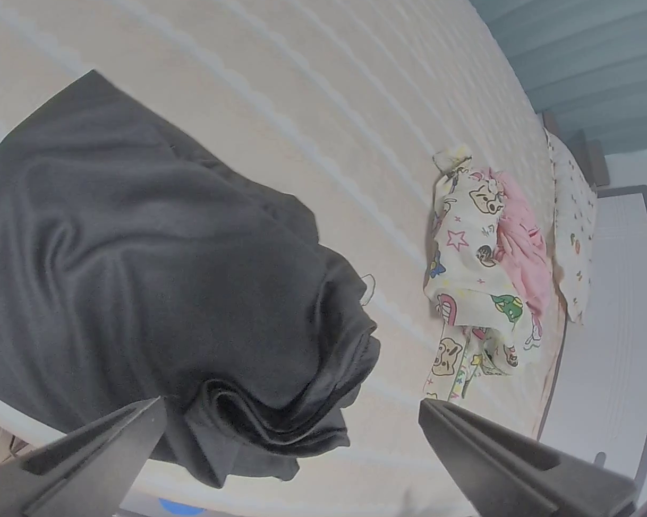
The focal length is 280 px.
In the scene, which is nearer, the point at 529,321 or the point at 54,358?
the point at 54,358

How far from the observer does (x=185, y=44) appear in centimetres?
17.6

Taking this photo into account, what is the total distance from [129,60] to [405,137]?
0.303 m

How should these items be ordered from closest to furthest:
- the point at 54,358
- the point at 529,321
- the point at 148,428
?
the point at 148,428, the point at 54,358, the point at 529,321

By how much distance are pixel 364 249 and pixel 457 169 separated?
18.6 cm

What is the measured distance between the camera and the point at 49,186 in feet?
0.367

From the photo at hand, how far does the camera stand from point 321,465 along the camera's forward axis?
22.8 cm

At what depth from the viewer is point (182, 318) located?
5.93 inches

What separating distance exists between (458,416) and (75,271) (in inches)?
7.55

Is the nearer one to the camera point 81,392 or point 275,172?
point 81,392

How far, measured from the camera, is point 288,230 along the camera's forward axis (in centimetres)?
20.1

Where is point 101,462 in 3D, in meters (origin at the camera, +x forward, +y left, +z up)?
(0.043, 0.053, -0.050)

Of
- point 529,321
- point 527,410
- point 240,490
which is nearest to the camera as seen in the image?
point 240,490

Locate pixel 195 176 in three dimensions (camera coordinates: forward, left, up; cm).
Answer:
(16.1, 8.1, 5.3)

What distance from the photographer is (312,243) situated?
21.4 cm

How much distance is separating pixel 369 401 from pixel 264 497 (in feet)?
0.461

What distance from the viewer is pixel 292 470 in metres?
0.194

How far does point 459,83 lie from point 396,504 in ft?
2.350

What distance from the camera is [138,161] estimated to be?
14.4 cm

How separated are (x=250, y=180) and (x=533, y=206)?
804mm

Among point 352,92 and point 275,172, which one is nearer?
point 275,172

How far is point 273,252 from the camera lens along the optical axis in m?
0.192

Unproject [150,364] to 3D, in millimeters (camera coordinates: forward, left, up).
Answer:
(139, 103, -64)
